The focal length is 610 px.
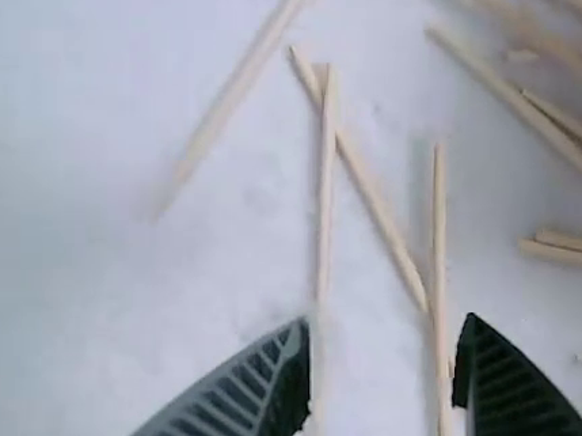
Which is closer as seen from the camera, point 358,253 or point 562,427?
point 562,427

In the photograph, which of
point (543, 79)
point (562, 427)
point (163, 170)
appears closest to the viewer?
point (562, 427)

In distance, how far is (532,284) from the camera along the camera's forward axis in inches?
9.51

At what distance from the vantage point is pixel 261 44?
10.10 inches

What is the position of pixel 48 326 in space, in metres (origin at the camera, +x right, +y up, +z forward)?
(-0.108, -0.049, 0.285)

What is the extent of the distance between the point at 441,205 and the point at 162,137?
0.121 meters

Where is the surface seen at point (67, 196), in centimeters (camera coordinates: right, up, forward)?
(-9.7, 0.9, 27.8)

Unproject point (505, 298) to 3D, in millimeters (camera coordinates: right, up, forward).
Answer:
(88, -33, 244)

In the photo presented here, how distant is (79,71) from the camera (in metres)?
0.273

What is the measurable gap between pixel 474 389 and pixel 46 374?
0.235m

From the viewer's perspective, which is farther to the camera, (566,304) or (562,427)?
(566,304)

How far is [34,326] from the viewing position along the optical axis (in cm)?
28.7

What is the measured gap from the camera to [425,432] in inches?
10.13

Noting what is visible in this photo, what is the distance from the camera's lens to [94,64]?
27.1cm

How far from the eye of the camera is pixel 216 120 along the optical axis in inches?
10.33

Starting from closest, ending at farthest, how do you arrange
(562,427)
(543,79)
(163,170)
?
(562,427) → (543,79) → (163,170)

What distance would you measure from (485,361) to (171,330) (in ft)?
0.614

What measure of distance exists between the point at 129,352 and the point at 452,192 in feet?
0.516

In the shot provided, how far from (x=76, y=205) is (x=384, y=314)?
14.2cm

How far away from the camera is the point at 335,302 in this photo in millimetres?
259

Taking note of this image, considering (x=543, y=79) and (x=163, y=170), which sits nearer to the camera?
(x=543, y=79)

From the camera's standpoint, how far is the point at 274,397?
10.7 centimetres

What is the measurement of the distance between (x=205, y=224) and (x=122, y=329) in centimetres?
6.1
